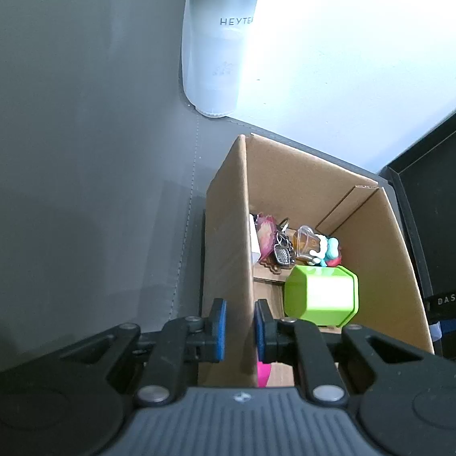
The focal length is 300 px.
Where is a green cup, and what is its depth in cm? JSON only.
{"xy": [320, 295], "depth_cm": 20.4}
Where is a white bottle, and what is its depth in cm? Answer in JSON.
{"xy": [217, 44], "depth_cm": 22.1}
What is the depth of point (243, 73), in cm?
29.4
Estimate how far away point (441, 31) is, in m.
0.227
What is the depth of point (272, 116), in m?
0.348
